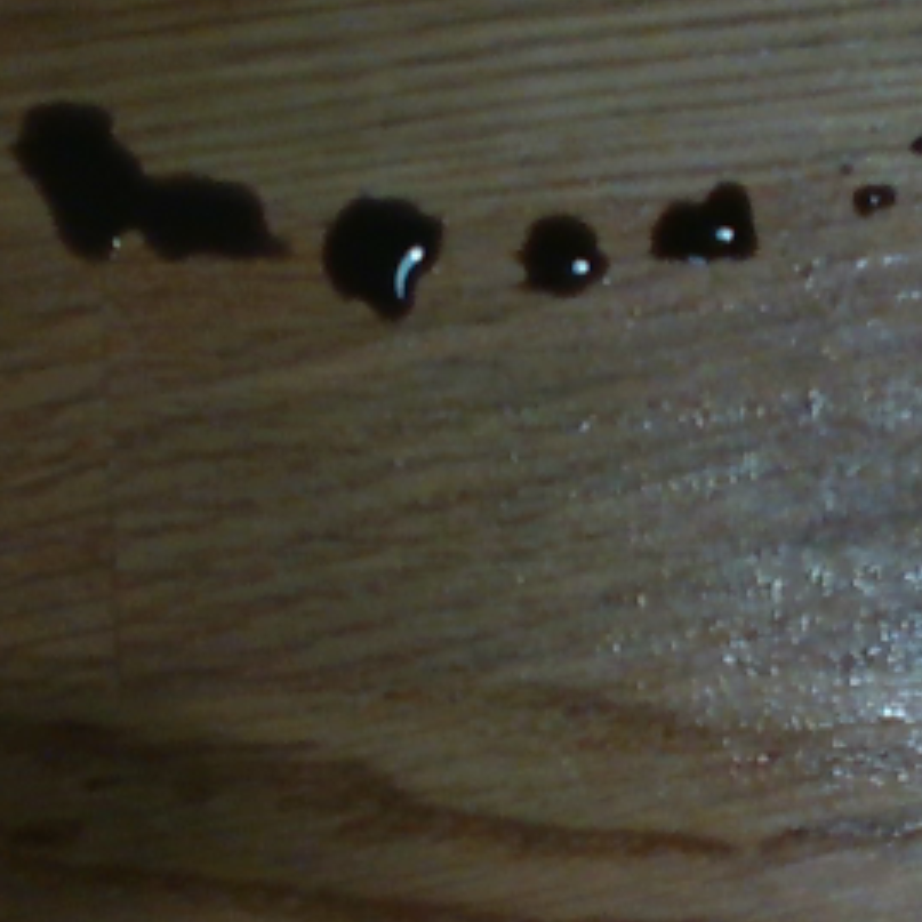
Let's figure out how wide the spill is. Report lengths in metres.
0.011
